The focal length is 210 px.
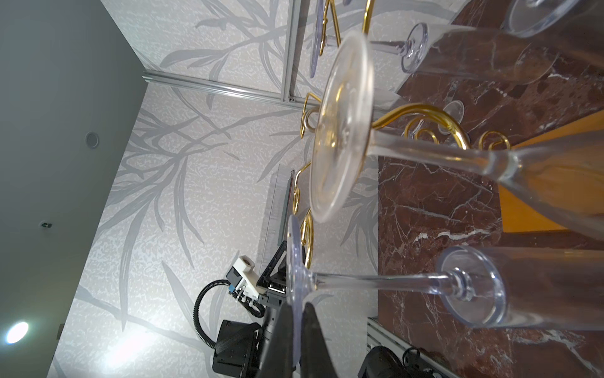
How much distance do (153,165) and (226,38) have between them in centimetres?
48.2

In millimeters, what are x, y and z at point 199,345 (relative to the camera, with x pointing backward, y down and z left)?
(-657, 447, 293)

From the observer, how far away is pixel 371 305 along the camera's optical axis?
2.428ft

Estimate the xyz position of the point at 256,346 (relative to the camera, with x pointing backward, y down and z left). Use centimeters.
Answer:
(-36.9, 25.4, 6.6)

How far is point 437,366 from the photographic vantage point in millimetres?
419

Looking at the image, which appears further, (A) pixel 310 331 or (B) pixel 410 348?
(B) pixel 410 348

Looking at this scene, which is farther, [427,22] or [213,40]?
[213,40]

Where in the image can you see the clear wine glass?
(376, 280)

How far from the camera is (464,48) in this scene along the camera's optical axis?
8.52 inches

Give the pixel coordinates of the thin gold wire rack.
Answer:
(422, 112)

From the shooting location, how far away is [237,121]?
85.4 cm

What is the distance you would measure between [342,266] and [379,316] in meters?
0.179

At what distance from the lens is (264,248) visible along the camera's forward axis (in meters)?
0.742

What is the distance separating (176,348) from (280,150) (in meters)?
0.700

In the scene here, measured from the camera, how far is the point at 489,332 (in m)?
0.337

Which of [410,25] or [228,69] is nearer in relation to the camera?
[410,25]

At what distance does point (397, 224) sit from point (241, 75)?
2.400 ft

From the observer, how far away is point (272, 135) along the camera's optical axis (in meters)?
0.856

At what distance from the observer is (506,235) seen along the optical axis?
0.331 meters
